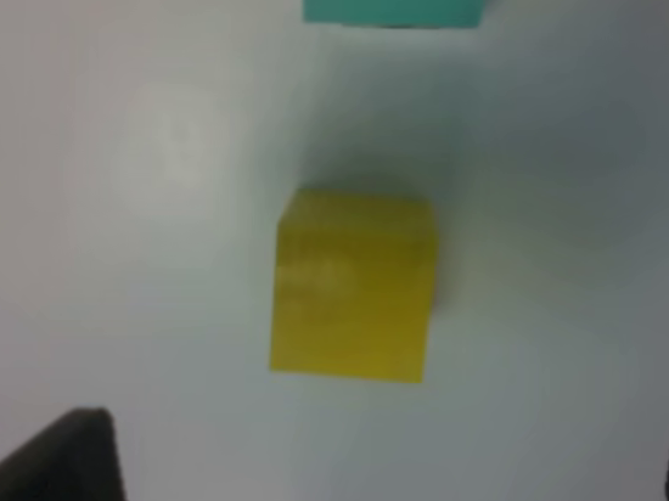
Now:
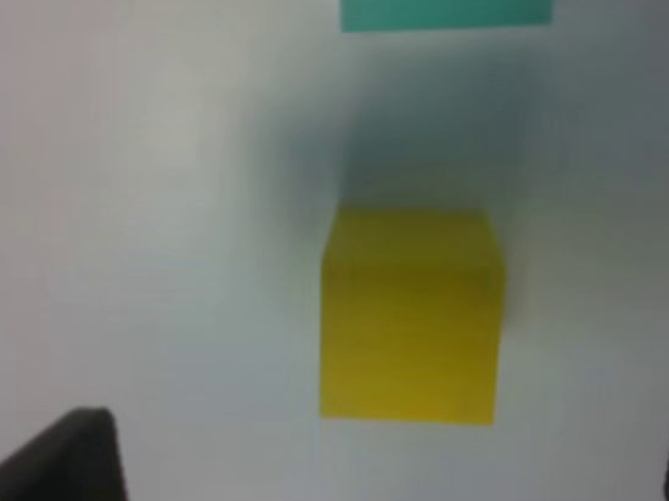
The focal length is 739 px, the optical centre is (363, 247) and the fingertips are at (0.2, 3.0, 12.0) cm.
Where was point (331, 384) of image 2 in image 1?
[282, 339]
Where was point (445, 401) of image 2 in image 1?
[380, 359]
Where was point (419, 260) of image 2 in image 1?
[362, 230]
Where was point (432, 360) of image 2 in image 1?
[370, 321]
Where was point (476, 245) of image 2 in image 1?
[413, 223]
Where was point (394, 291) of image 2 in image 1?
[340, 256]
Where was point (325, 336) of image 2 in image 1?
[278, 293]
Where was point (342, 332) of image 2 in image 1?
[293, 292]
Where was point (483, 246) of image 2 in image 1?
[419, 224]
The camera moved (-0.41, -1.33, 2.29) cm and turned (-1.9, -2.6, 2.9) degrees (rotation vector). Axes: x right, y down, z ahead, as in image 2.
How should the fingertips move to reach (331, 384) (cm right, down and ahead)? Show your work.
Same point in image 1: (282, 339)
Lens distortion: small
Corrected for the turn = (282, 339) rotated by (1.9, 2.6, -2.9) degrees = (320, 317)
Parallax in y = 317 - 384 = -67 px
Pixels from centre = 317 - 247 = 70 px
Depth = (focal length * move down - pixels from centre * move ahead) / parallax = (739 * (-1.33) - 70 * 2.29) / (-67) = (-982.87 - 160.3) / (-67) = -1143.17 / (-67) = 17.1 cm
Right of the camera = (x - centre x) * depth / focal length = (331 - 363) * 17.1 / 739 = -0.7 cm
Down from the camera = (y - centre y) * depth / focal length = (384 - 247) * 17.1 / 739 = 3.2 cm
Offset = (right, down, depth) - fingertips = (-0.7, 3.2, 17.1) - (0.2, 3.0, 12.0) = (-0.9, 0.2, 5.1) cm
Between the fingers? no
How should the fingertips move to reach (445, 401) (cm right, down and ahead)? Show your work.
Same point in image 1: (380, 359)
Lens distortion: small
Corrected for the turn = (380, 359) rotated by (1.9, 2.6, -2.9) degrees = (418, 332)
Parallax in y = 332 - 401 = -69 px
Pixels from centre = 332 - 247 = 85 px
Depth = (focal length * move down - pixels from centre * move ahead) / parallax = (739 * (-1.33) - 85 * 2.29) / (-69) = (-982.87 - 194.65) / (-69) = -1177.52 / (-69) = 17.1 cm
Right of the camera = (x - centre x) * depth / focal length = (445 - 363) * 17.1 / 739 = 1.9 cm
Down from the camera = (y - centre y) * depth / focal length = (401 - 247) * 17.1 / 739 = 3.6 cm
Offset = (right, down, depth) - fingertips = (1.9, 3.6, 17.1) - (0.2, 3.0, 12.0) = (1.7, 0.6, 5.1) cm
Between the fingers? no
